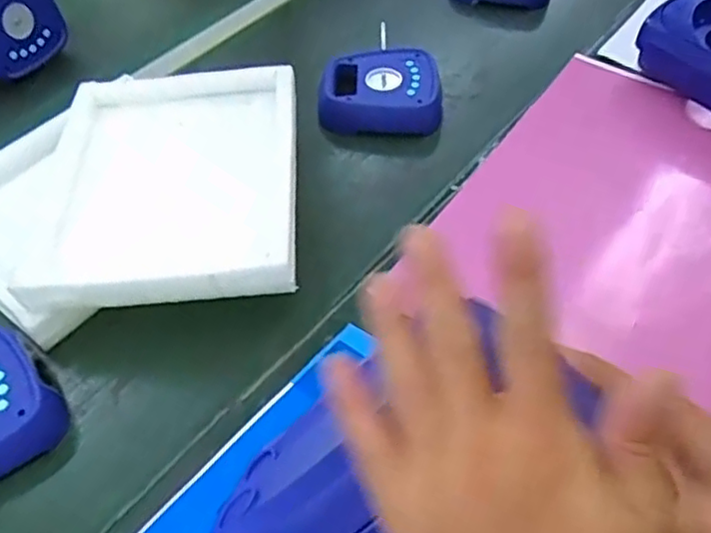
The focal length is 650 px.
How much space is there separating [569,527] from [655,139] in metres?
0.759

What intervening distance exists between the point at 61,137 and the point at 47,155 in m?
0.028

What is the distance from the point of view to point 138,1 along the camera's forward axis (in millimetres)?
2058

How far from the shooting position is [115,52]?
2.181 m

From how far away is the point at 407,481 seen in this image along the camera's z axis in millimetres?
229

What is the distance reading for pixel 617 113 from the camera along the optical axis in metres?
0.868

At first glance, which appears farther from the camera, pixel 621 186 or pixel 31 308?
pixel 621 186

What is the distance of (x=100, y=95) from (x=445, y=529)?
775 mm

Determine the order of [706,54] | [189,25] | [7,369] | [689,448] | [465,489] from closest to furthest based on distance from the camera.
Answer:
[465,489], [689,448], [7,369], [706,54], [189,25]

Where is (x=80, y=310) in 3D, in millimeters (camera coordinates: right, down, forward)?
(-282, 46, 671)

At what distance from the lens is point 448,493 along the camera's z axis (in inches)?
8.70

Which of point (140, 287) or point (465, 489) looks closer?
point (465, 489)

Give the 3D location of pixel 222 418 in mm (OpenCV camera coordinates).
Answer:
(-129, 147, 630)

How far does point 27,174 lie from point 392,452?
28.16 inches

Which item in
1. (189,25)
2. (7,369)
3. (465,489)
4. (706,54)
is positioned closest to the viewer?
(465,489)

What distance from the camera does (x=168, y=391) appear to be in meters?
0.703

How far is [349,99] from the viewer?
87.1cm

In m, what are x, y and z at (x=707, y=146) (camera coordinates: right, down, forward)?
(0.456, -0.156, 0.830)

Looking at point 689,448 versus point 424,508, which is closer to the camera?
point 424,508

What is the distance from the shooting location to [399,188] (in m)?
0.887

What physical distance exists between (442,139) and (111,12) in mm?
1587

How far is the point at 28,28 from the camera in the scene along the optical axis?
3.118 ft

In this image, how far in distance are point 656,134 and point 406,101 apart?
1.095 feet
